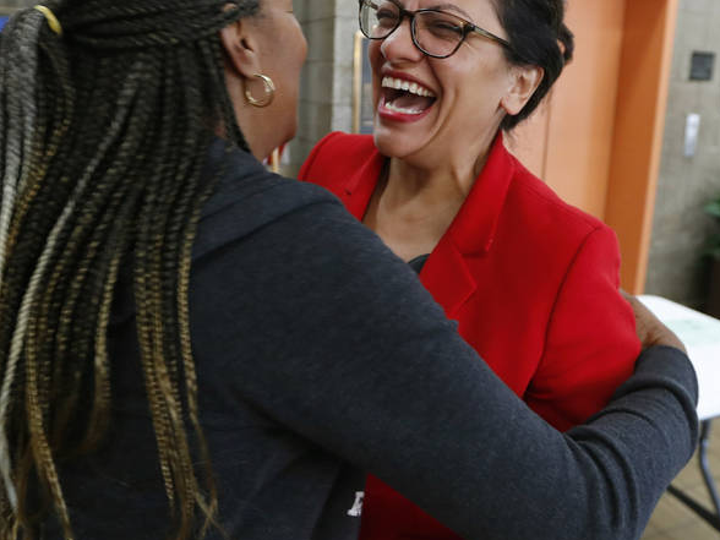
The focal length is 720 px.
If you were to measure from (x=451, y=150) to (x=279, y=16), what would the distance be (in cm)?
57

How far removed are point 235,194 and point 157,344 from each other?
15 centimetres

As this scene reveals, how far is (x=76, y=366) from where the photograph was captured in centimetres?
65

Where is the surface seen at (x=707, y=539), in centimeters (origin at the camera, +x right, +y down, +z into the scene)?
(131, 102, 276)

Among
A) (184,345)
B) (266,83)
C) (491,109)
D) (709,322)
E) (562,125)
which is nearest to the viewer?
(184,345)

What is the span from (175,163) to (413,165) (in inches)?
29.3

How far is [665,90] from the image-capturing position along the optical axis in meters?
4.30

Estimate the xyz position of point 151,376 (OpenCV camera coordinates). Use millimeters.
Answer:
(-181, 91, 622)

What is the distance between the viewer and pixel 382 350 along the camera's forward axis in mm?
581

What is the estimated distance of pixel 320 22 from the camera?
3.58 metres

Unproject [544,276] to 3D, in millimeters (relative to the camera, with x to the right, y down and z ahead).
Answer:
(266, 8, 1033)

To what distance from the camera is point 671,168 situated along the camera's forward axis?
4585 mm

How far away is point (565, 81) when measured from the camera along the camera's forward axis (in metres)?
4.22

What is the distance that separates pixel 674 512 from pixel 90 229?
9.63 ft

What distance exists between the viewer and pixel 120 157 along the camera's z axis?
2.15 ft

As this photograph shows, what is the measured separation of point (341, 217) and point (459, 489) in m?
0.25

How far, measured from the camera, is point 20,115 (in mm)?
669

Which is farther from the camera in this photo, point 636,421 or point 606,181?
point 606,181

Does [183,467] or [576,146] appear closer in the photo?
[183,467]

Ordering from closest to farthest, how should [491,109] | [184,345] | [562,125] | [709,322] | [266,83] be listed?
[184,345] < [266,83] < [491,109] < [709,322] < [562,125]

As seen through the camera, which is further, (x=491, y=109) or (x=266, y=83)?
(x=491, y=109)

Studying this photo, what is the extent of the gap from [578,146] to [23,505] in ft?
13.9

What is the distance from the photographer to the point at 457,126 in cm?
126
